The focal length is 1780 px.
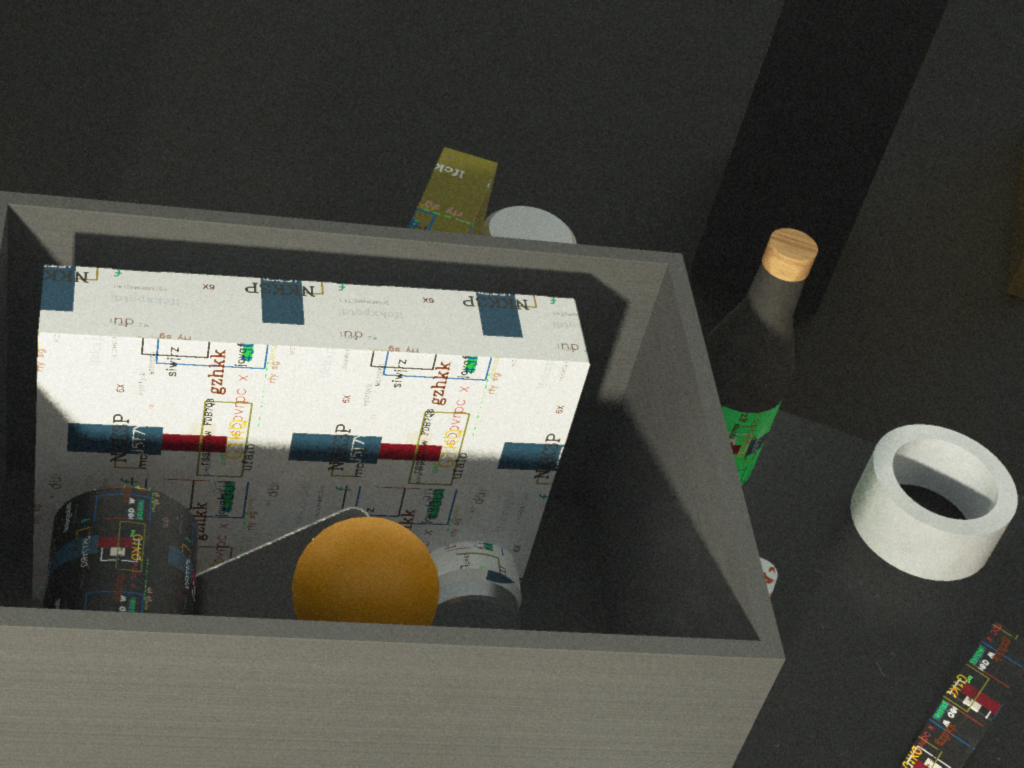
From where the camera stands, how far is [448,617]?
1.054m

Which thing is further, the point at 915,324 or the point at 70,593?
the point at 915,324

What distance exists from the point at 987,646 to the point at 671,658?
302mm

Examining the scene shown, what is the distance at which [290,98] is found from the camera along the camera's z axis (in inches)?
112.55

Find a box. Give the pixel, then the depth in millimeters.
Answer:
[303, 404], 970 millimeters

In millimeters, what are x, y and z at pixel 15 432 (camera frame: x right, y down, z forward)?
(-308, 30, 1100)

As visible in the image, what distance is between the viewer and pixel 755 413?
3.731 ft

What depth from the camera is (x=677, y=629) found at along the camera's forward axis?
98.6cm

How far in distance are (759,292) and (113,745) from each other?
1.574 ft

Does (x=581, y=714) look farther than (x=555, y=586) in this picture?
No

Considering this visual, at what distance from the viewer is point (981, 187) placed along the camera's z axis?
3074 millimetres

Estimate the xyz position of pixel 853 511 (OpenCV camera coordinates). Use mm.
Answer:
(240, 90, 1251)

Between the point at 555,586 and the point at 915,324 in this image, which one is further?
the point at 915,324

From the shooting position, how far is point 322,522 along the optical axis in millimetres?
1004

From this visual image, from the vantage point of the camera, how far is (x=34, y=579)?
41.06 inches

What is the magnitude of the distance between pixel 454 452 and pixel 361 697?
207 millimetres

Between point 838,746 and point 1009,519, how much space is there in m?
0.219

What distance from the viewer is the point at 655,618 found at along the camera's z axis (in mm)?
1028
